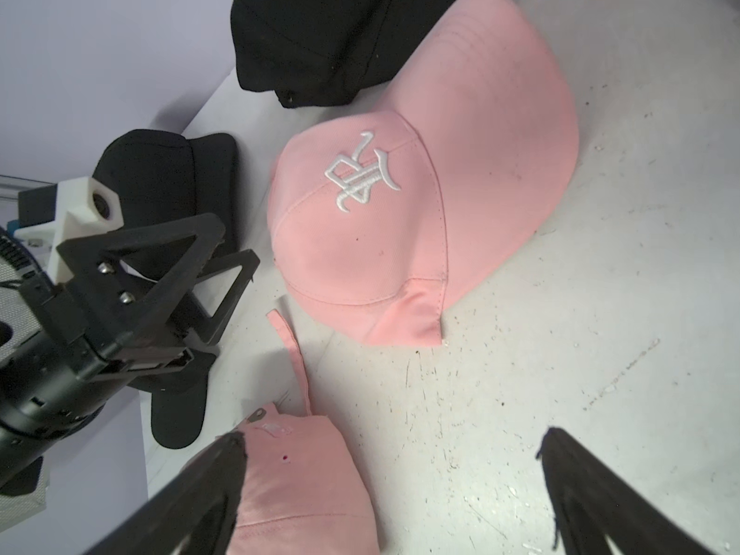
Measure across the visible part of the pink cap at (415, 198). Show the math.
Physical size ≈ 21.5 cm
Endpoints: (296, 300), (562, 75)
Size in pixels = √((562 - 296)² + (300 - 75)²) = 348 px
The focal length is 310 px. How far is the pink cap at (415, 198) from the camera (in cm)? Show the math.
Depth = focal length × physical size / size in pixels = 310 × 21.5 / 348 = 19.2 cm
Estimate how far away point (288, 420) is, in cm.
28.6
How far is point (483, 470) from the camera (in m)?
0.221
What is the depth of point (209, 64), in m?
0.430
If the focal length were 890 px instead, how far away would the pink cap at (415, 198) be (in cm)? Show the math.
Depth = focal length × physical size / size in pixels = 890 × 21.5 / 348 = 55.0 cm
